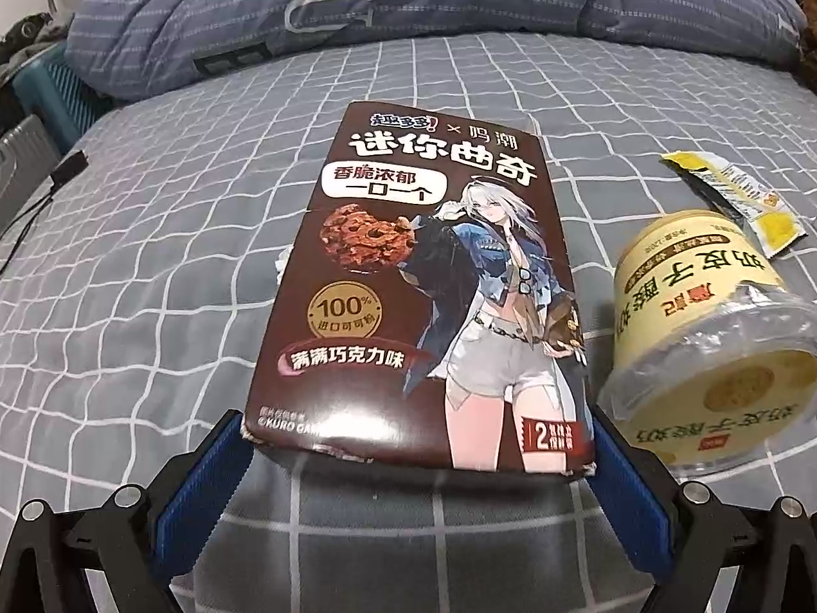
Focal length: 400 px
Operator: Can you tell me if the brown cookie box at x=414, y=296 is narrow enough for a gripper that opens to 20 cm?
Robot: Yes.
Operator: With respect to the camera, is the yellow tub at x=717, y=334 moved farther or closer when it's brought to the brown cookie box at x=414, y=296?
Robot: Farther.
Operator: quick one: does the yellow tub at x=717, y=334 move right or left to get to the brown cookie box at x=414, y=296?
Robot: Left.
